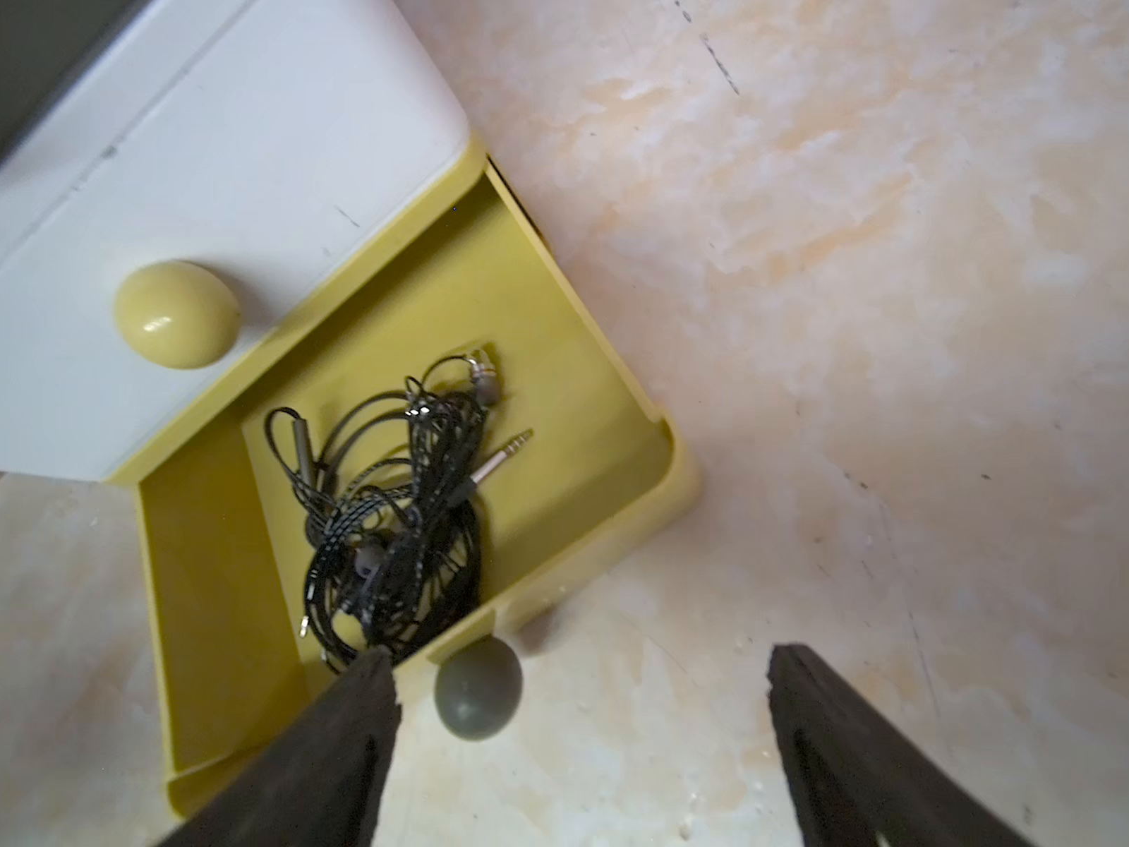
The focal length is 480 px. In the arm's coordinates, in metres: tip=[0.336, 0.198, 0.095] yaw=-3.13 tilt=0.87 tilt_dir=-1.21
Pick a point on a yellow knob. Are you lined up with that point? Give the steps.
Yellow knob: at (176, 310)
Spot straight below the gripper: (669, 649)
Offset right in the picture ≈ -0.109 m
Offset up in the picture ≈ 0.084 m
Picture right, in the arm's axes = (cos(yaw), sin(yaw)) = (cos(-3.13), sin(-3.13)) = (-1.000, -0.012)
Picture up, in the arm's axes = (-sin(yaw), cos(yaw)) = (0.012, -1.000)
Move = offset right * picture right + offset up * picture up = -0.109 * (-1.000, -0.012) + 0.084 * (0.012, -1.000) = (0.110, -0.083) m
Target = tip + move = (0.336, 0.198) + (0.110, -0.083) = (0.446, 0.115) m
Distance to move = sqrt(0.110^2 + (-0.083)^2) = 0.138 m
Lined up (within 0.02 m)? 0.138 >= 0.02, so no
